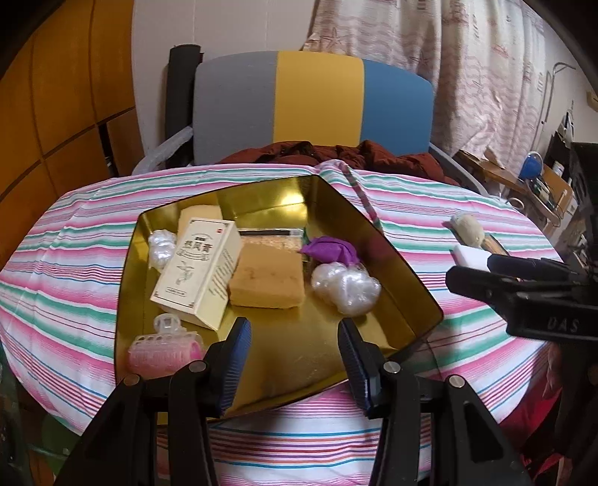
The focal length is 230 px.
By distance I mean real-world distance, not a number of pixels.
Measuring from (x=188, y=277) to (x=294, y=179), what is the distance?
0.729ft

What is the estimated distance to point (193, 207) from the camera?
0.283 m

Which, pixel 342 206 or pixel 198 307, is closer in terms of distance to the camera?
pixel 198 307

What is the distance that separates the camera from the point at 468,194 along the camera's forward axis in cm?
47.5

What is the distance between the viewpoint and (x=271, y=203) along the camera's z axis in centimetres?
34.4

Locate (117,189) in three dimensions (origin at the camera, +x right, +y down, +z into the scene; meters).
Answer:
(-0.439, -0.178, 0.428)

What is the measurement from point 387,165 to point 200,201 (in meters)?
0.582

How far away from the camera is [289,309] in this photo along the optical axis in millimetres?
229

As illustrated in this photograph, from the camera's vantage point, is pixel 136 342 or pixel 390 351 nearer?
pixel 136 342

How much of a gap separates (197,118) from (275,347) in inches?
40.68

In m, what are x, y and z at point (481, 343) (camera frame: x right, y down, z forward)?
(0.228, 0.100, 0.198)

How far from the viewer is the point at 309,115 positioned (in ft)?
2.697

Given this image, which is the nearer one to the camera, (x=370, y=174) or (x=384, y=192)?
(x=384, y=192)

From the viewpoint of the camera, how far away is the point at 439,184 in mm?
487

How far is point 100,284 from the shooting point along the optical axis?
237 mm

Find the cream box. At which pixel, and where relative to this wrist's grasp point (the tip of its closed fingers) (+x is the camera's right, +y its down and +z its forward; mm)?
(198, 277), offset (-79, -21, 49)

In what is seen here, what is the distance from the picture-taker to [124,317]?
0.540 feet

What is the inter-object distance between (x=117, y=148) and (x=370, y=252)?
1.299 m
